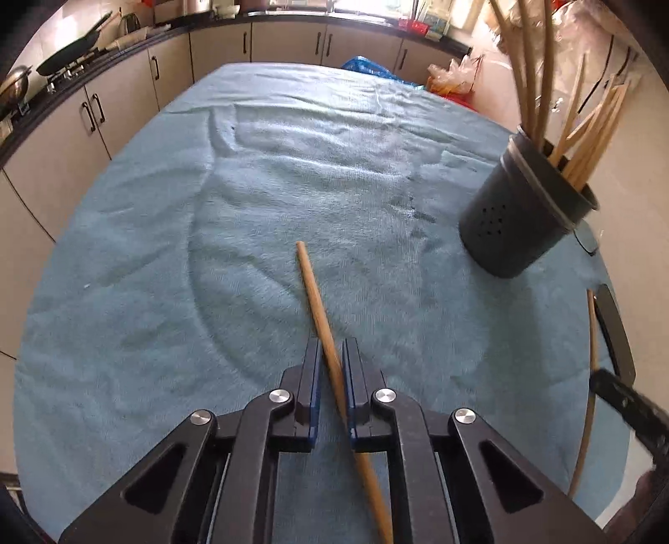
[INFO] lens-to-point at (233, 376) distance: 116 mm
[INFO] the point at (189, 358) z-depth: 115 mm
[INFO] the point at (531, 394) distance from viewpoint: 133 mm
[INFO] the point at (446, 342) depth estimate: 144 mm
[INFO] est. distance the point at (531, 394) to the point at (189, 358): 225 mm
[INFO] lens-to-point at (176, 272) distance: 136 mm
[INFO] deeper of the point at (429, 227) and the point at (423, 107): the point at (423, 107)
